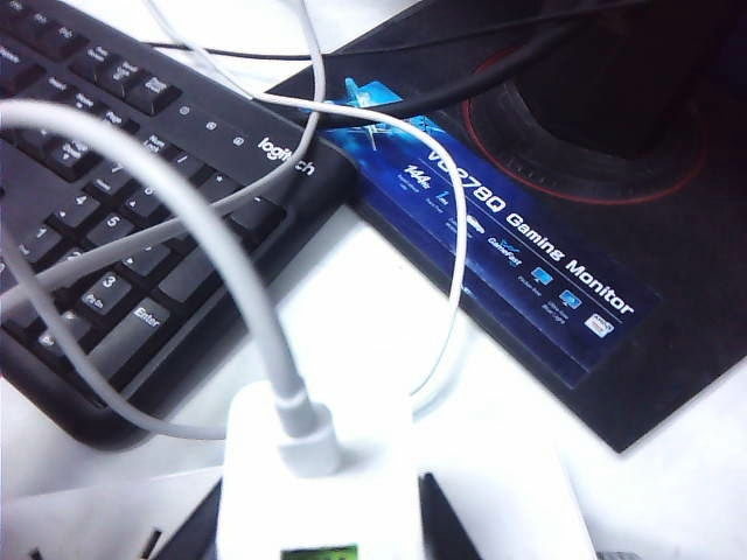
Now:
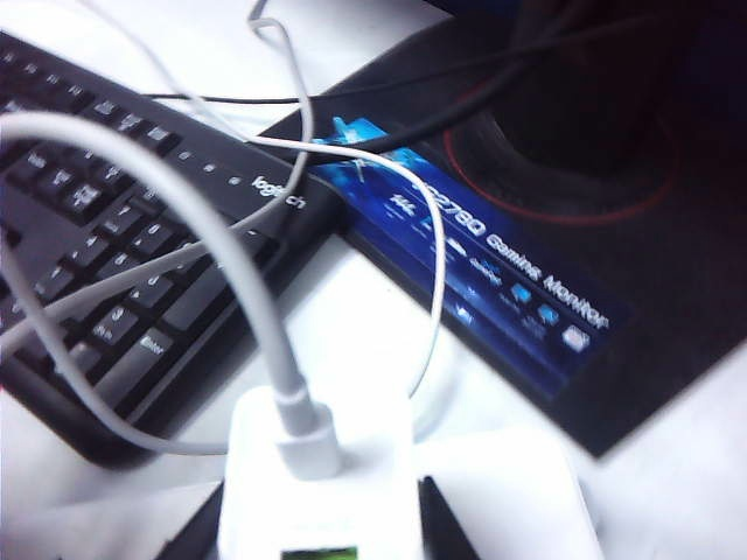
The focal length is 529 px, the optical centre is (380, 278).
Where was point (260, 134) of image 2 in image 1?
[268, 91]
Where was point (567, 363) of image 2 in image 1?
[589, 352]
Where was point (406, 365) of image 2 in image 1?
[418, 348]
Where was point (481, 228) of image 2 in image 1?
[501, 205]
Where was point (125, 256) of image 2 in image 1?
[118, 217]
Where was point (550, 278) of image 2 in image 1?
[573, 263]
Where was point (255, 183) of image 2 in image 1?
[261, 145]
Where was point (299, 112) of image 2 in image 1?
[311, 70]
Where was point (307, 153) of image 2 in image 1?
[319, 114]
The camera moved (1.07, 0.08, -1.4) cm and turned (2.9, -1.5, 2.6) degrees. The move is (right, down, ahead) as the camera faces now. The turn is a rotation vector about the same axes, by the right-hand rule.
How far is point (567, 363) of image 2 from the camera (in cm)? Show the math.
In image 1: (589, 352)
Lens distortion: small
Without the rotation = (589, 352) rotated by (-2.9, 1.5, -2.6) degrees = (611, 370)
Disparity in x = 611 − 567 = 44 px
Pixels from centre = 611 − 380 = 231 px
Depth = (focal length × move right − pixels from centre × move ahead) / disparity = (529 × 1.07 − 231 × (-1.4)) / 44 = (566.03 − (-323.4)) / 44 = 889.43 / 44 = 20.2 cm
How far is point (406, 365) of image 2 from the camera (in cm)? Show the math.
In image 1: (418, 348)
Lens distortion: small
Without the rotation = (418, 348) rotated by (-2.9, 1.5, -2.6) degrees = (436, 374)
Disparity in x = 436 − 406 = 30 px
Pixels from centre = 436 − 380 = 56 px
Depth = (focal length × move right − pixels from centre × move ahead) / disparity = (529 × 1.07 − 56 × (-1.4)) / 30 = (566.03 − (-78.4)) / 30 = 644.43 / 30 = 21.5 cm
